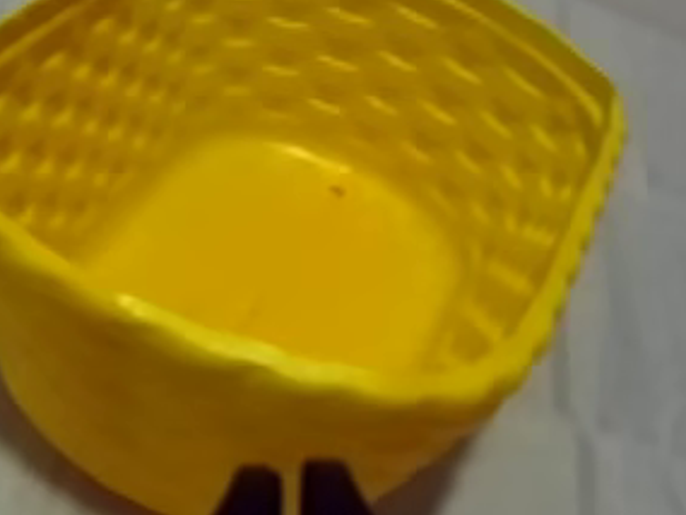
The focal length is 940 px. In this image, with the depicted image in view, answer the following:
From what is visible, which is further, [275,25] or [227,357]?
[275,25]

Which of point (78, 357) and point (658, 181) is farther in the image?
point (658, 181)

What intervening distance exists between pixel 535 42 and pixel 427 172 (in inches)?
3.06

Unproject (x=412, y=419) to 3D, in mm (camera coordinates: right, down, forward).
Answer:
(15, 35, 203)

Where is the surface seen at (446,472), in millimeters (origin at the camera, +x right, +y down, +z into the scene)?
(36, 75, 319)

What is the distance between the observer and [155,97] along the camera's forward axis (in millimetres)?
361

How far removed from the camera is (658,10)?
2.015 ft

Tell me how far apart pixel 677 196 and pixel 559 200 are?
0.582ft

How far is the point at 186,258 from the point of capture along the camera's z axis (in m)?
0.35

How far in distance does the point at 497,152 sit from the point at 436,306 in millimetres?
66

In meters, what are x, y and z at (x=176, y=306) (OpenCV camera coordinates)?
(-0.060, 0.018, 0.336)

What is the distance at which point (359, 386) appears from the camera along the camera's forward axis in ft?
0.64

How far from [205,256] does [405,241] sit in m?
0.09

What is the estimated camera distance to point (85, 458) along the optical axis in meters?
0.26

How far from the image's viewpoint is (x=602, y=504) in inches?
12.89

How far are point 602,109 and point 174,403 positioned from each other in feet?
0.64

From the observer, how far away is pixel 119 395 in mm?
220

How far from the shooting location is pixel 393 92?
39.0cm

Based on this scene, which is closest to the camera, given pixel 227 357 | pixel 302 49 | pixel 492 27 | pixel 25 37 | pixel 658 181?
pixel 227 357

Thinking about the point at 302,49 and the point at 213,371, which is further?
the point at 302,49

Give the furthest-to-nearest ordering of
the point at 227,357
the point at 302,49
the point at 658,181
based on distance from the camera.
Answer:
1. the point at 658,181
2. the point at 302,49
3. the point at 227,357

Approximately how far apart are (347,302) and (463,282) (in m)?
0.05

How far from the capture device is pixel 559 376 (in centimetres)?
36.5
